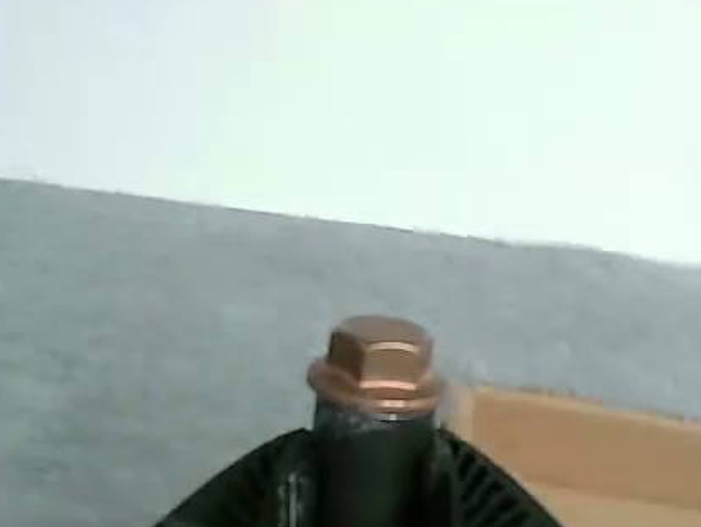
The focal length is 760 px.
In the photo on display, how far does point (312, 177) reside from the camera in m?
0.459

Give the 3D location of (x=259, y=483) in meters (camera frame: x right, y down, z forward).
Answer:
(-0.013, 0.032, 0.109)

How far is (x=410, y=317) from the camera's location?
15.11 inches

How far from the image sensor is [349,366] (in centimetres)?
11.6

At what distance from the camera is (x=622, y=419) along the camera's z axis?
0.883 feet

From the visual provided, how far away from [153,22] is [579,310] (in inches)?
10.83

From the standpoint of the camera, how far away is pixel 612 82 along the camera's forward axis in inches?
16.71

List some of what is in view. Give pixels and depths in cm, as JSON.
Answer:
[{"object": "cardboard box", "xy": [642, 436], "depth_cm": 27.1}, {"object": "bolt", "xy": [375, 360], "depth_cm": 11.3}, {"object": "black sleeve", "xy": [361, 517], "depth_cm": 11.6}]

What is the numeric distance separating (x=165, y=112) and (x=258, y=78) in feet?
0.188

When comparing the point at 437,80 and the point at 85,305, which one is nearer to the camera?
the point at 85,305

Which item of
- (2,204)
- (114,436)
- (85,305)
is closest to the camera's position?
(114,436)

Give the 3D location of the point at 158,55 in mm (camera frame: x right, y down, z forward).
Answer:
(-103, -112, 431)

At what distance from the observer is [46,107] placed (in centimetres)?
44.9

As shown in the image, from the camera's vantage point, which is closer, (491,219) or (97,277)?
(97,277)

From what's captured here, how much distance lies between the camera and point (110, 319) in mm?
358

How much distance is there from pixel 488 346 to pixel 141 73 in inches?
9.50

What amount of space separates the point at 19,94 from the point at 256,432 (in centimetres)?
26.0

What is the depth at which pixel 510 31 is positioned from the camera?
41.5 centimetres
